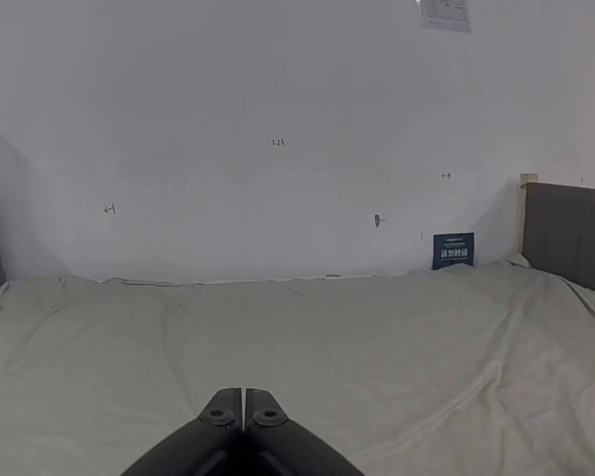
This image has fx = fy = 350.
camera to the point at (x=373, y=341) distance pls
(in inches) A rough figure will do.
28
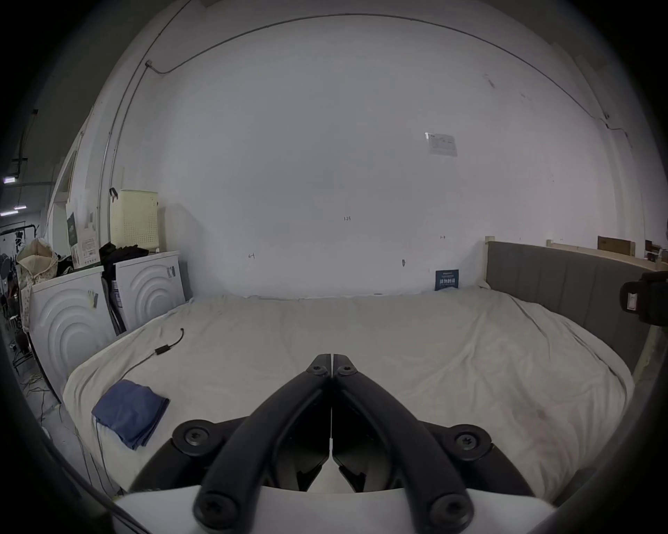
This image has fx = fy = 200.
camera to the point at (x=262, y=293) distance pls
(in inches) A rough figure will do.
50
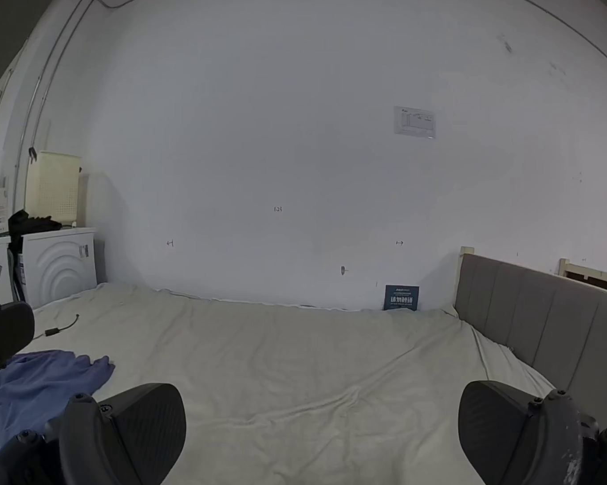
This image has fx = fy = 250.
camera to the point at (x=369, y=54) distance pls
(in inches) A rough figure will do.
44
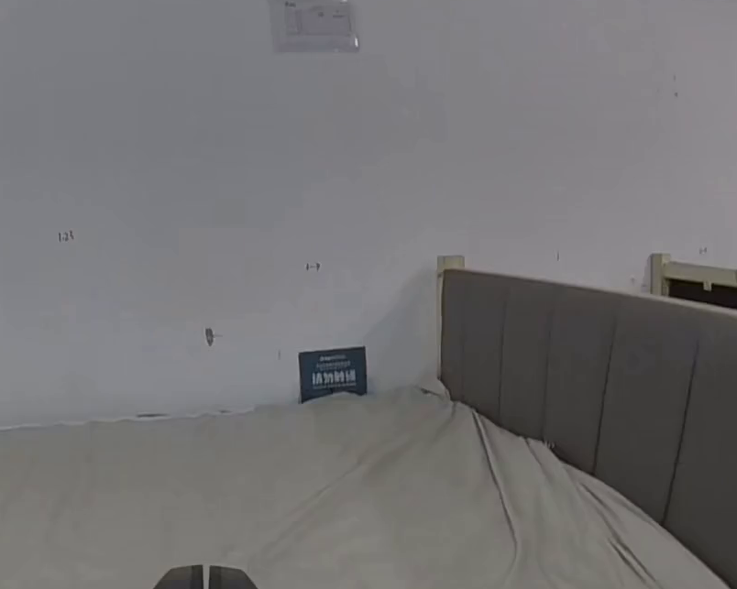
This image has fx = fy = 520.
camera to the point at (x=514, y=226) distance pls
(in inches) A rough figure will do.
58
